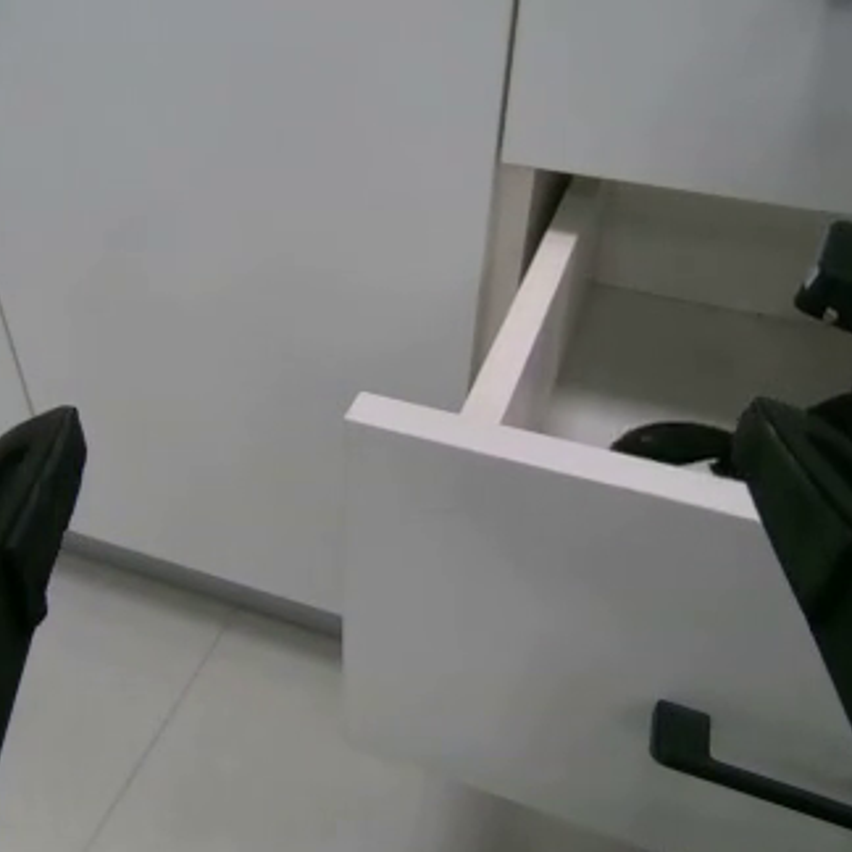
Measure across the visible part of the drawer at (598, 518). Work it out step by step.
Physical size: about 34.6 cm
Endpoints: (562, 203), (635, 843)
Size in pixels = sqrt((635 - 562)^2 + (843 - 203)^2) = 644 px
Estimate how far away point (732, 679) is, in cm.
31.4
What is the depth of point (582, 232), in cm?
49.0
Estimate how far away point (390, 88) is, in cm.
46.5
